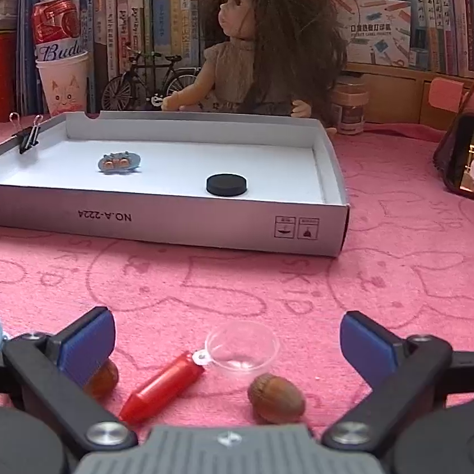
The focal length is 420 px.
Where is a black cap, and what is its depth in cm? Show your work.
Pixel: (228, 186)
Endpoints: (206, 185), (246, 185)
Apparent span = 246 - 206 = 40 px
Physical span ≈ 3.2 cm
Distance = focal length * physical span / apparent span = 420 * 3.2 / 40 = 33.6 cm
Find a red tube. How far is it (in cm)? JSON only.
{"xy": [156, 394], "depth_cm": 15.0}
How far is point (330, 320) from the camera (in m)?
0.206
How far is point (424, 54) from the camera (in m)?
0.522
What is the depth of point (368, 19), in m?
0.516
